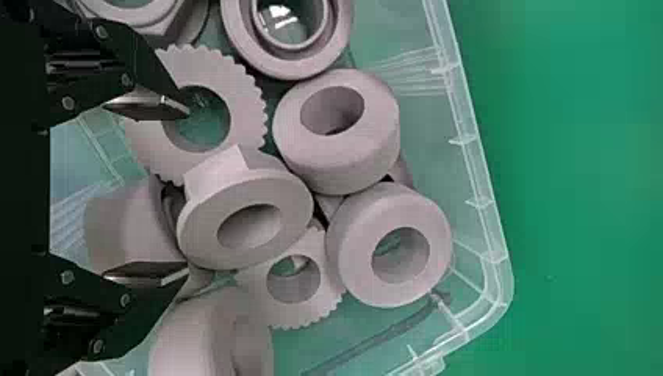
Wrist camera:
Compute the norm of the vector from the point at [612, 185] to the point at [449, 69]. Answer in cm. Leave out the unit.
Answer: 39.8
Depth reading at the point at [333, 282], in cm? Leave out the unit.
Answer: 31.5
Do you think the point at [612, 185] or the point at [449, 69] is closer to the camera?
Answer: point at [449, 69]
